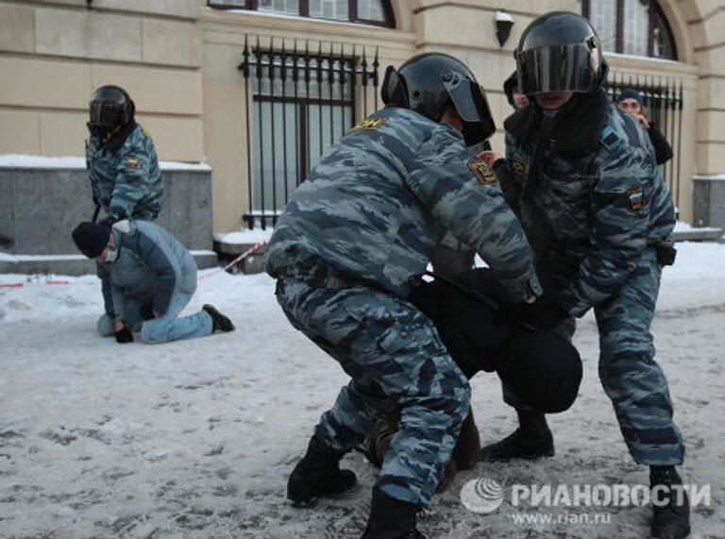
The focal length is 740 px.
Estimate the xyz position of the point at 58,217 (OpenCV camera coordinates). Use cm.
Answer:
(-323, -55, 783)

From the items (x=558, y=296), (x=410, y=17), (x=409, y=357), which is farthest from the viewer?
(x=410, y=17)

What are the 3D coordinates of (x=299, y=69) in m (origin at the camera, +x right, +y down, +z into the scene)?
(-0.80, -2.55, 9.38)

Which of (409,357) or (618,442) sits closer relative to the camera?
(409,357)

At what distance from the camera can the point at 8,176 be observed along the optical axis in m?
7.58

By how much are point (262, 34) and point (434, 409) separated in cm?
787

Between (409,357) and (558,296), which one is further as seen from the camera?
(558,296)

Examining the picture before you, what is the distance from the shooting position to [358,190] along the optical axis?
216 centimetres

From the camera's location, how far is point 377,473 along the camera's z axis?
2.78 meters

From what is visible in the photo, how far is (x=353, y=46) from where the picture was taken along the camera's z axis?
373 inches

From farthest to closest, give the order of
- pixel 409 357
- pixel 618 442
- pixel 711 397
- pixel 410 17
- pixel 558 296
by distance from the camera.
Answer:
pixel 410 17 → pixel 711 397 → pixel 618 442 → pixel 558 296 → pixel 409 357

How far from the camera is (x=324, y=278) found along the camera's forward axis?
2.19 metres

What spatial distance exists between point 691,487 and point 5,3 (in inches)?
302

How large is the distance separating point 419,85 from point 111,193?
3.95 metres

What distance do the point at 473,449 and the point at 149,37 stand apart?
6.84 meters

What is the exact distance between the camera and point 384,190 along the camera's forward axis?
7.06ft

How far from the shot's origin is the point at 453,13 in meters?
9.82

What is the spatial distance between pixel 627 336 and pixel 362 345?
911 mm

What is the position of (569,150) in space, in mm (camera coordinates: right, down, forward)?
(679, -390, 2418)

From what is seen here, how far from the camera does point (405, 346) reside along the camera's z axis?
213cm

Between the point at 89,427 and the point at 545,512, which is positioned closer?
the point at 545,512

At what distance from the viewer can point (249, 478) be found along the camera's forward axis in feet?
9.04

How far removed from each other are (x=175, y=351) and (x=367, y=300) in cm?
309
